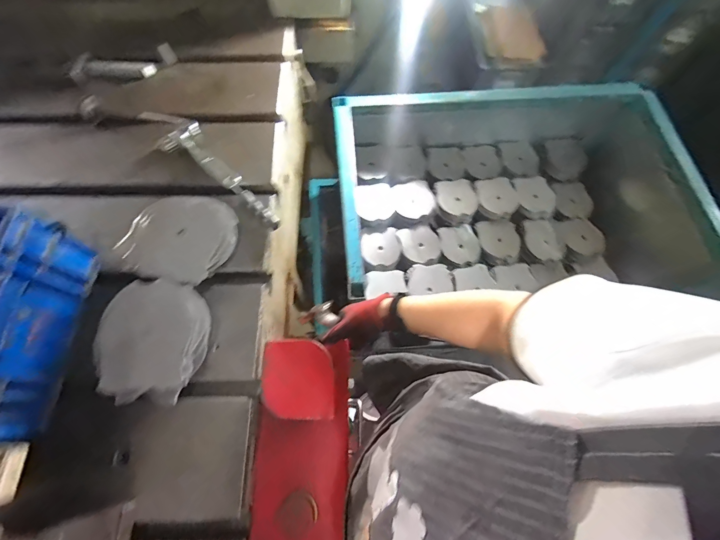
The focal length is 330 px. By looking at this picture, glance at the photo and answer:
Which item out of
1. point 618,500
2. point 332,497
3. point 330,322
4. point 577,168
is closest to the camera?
point 618,500

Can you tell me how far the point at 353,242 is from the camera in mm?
829

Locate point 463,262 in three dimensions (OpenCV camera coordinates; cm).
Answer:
(35.3, -2.7, 111.1)

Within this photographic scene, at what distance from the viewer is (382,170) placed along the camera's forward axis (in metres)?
1.21

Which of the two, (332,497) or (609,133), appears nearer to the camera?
(332,497)

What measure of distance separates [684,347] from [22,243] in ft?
2.46

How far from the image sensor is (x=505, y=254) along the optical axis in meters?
1.13

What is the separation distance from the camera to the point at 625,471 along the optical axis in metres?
0.16

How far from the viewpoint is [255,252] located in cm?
65.1

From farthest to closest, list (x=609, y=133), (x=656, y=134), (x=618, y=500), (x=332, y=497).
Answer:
(x=609, y=133)
(x=656, y=134)
(x=332, y=497)
(x=618, y=500)

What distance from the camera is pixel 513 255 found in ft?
3.69

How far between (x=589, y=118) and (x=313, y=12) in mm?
946

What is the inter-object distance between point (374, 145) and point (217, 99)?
0.54 m

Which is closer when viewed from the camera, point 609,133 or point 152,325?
point 152,325

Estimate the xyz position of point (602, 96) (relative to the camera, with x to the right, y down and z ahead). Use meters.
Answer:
(0.775, -0.553, 1.043)

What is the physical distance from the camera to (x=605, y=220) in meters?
1.37

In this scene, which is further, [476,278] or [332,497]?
[476,278]

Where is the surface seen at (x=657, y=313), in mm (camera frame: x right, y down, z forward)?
(224, 33, 246)

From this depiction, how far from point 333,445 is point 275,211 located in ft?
1.58

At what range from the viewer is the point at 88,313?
0.63 meters

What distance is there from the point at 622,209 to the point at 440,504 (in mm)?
1501

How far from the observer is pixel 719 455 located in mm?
143

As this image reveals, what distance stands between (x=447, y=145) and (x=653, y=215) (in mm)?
813
